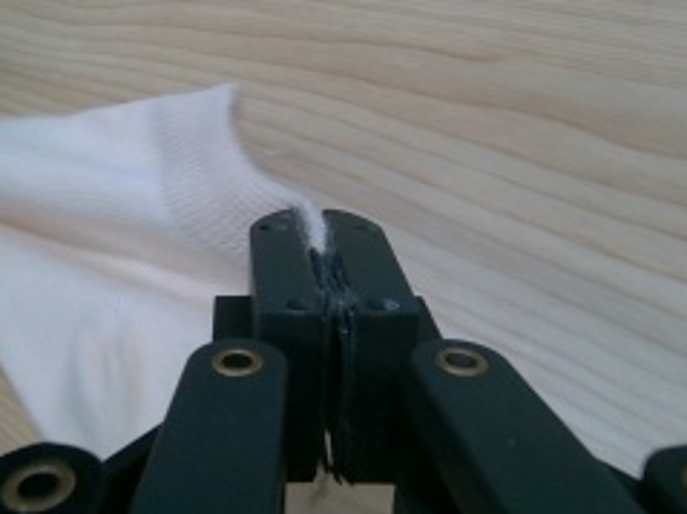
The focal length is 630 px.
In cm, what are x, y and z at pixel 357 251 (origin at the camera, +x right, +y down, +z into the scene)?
(0.2, -0.1, 9.1)

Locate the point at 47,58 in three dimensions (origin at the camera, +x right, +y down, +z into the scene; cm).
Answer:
(-11.5, -7.7, 22.7)

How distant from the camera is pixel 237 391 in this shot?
65 millimetres

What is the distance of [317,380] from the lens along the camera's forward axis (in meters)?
0.080

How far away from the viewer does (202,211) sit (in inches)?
6.12

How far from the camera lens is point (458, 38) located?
181 millimetres

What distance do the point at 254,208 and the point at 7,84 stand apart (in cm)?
14.8

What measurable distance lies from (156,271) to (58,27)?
0.139 meters

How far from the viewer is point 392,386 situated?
0.079 m

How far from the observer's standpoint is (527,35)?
0.574 feet

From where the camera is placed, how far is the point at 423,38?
7.24 inches

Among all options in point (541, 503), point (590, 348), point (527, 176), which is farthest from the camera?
point (527, 176)

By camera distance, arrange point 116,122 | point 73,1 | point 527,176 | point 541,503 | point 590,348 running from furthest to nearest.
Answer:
point 73,1
point 116,122
point 527,176
point 590,348
point 541,503

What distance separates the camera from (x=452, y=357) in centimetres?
7.5

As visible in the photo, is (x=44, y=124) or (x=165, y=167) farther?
(x=44, y=124)

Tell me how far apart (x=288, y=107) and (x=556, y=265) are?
0.287ft

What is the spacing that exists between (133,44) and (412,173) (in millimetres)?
122

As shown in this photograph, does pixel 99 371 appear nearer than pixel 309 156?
Yes

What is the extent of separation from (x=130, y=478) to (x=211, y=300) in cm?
9.4

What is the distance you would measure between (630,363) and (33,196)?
15.6 cm

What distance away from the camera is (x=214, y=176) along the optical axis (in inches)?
6.33

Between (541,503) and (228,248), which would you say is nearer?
(541,503)

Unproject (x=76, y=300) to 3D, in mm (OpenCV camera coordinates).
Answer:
(-72, 12, 162)
